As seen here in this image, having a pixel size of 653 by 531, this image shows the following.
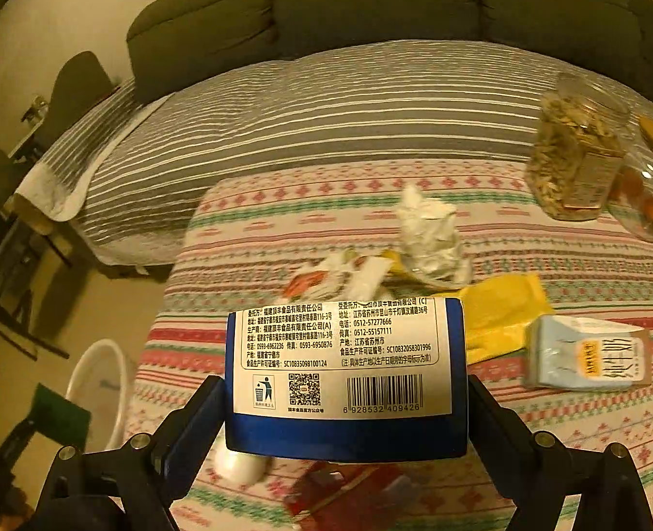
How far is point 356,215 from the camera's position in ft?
1.03

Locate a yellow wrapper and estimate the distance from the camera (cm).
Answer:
(500, 314), 19.8 cm

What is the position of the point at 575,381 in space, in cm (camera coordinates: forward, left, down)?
(13.6, -16.6, 7.3)

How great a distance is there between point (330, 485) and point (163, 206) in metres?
0.54

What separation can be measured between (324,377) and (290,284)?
0.17 meters

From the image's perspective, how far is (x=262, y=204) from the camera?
1.178 feet

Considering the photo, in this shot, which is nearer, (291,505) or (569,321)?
(291,505)

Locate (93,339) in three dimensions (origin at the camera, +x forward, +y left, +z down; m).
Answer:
(0.762, 0.799, 0.221)

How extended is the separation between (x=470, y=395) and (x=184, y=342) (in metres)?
0.27

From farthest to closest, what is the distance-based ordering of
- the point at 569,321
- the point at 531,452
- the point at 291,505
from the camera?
the point at 569,321
the point at 291,505
the point at 531,452

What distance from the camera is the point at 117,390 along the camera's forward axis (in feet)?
1.24

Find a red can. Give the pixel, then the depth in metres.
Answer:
(346, 504), 0.134 metres

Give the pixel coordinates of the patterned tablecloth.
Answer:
(591, 422)

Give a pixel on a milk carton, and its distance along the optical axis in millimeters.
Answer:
[587, 360], 139 millimeters

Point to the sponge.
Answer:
[57,413]

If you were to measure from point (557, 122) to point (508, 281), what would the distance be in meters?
0.17

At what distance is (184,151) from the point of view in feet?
1.48

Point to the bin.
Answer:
(116,381)

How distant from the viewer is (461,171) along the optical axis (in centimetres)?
31.5

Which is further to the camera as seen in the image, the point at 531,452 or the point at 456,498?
the point at 456,498

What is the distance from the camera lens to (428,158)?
350mm

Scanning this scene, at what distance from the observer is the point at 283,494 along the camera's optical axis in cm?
17.1

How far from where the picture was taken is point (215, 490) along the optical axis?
7.01 inches
